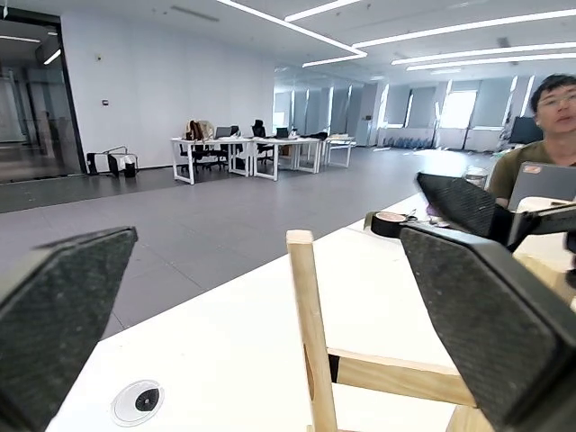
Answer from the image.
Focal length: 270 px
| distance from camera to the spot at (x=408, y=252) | 85 mm |
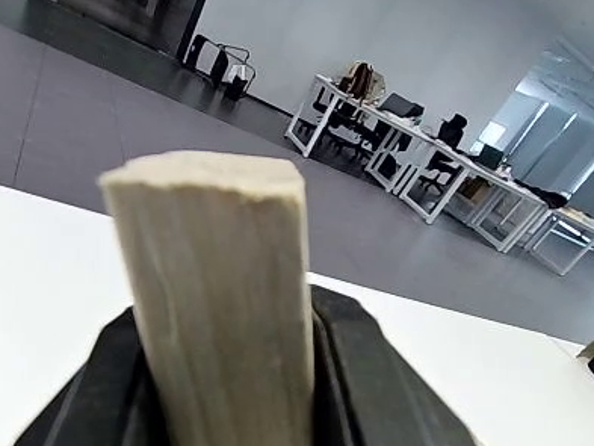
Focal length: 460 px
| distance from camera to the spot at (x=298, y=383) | 64 mm |
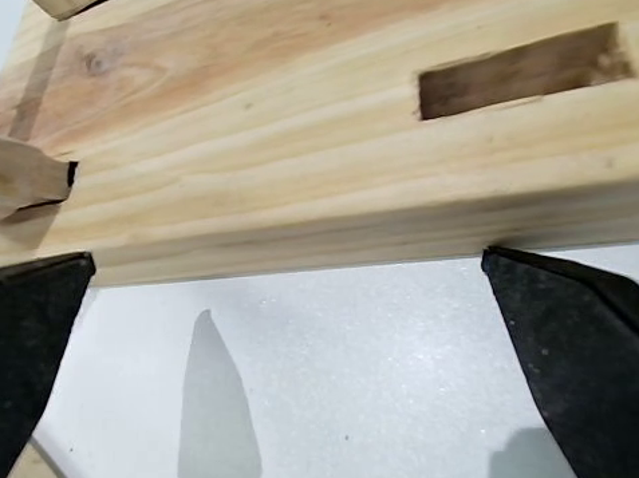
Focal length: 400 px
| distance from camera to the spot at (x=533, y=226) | 86 mm |
